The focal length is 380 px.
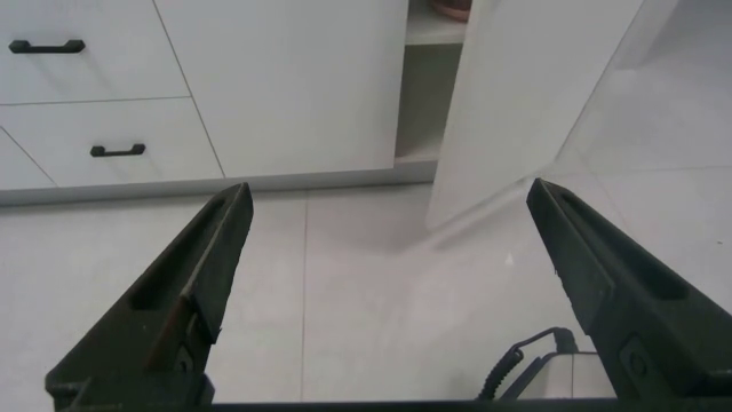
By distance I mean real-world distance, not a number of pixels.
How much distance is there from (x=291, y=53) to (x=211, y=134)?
0.781 ft

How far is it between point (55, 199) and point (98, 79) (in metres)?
0.454

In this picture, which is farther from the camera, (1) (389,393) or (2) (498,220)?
(2) (498,220)

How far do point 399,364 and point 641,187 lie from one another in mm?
797

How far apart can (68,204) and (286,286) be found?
1.974ft

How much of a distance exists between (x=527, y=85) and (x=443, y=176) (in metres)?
0.202

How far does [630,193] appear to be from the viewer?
95.2 centimetres

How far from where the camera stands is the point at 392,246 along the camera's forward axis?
0.836 m

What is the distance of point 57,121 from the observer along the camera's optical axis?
67.3 centimetres

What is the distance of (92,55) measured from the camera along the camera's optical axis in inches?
22.98

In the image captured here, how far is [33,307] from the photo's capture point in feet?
2.414

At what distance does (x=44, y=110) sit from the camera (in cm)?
65.4

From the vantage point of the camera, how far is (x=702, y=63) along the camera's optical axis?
4.463ft

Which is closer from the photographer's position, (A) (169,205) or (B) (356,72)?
(B) (356,72)

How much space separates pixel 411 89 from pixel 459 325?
0.603m

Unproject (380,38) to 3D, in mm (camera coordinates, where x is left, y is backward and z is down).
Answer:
(-24, -603, -281)

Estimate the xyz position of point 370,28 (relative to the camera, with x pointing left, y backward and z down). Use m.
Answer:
(-0.007, -0.588, -0.290)

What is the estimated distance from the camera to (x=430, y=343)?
0.704 meters

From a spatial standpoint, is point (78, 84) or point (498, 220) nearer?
point (78, 84)

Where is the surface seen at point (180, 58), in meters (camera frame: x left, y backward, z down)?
(0.299, -0.599, -0.247)

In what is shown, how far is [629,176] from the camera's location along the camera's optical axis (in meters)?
0.990
